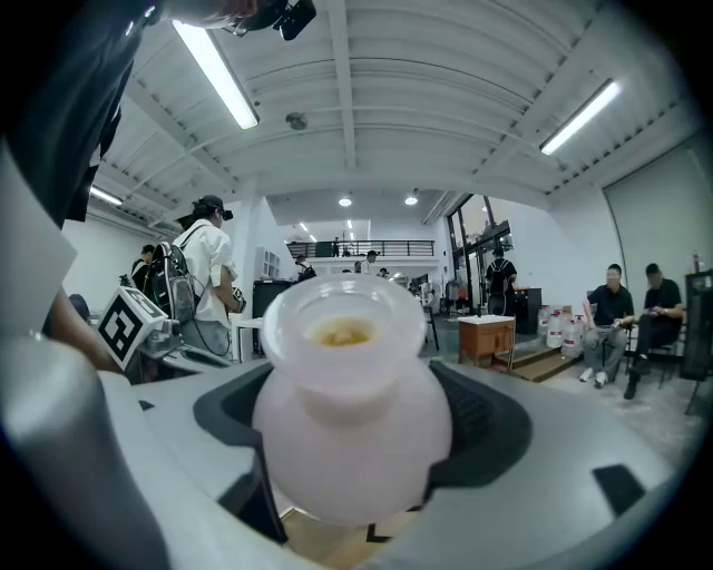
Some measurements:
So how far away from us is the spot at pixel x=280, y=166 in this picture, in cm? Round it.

About 196 cm.

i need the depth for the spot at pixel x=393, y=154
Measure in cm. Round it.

About 183 cm.

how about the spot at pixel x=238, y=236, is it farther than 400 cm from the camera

No.

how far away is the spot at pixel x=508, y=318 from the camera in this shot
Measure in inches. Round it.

About 62 in.

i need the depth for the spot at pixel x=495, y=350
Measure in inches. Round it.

About 59 in.

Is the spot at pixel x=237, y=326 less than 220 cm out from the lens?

Yes.

